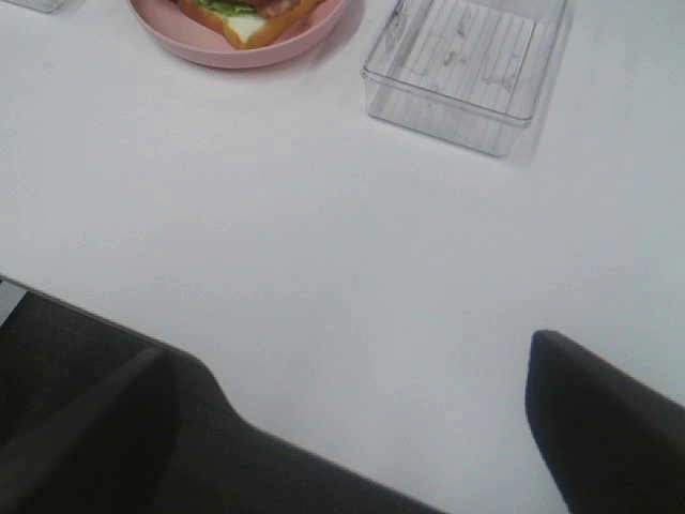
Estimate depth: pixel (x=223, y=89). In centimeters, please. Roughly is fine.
roughly 46 cm
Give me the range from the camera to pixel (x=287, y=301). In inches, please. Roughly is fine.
roughly 14 in
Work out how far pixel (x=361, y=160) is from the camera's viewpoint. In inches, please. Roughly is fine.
roughly 17 in
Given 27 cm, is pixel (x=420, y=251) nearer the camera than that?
no
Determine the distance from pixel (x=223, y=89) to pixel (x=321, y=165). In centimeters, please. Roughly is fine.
roughly 11 cm
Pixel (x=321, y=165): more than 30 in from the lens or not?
no
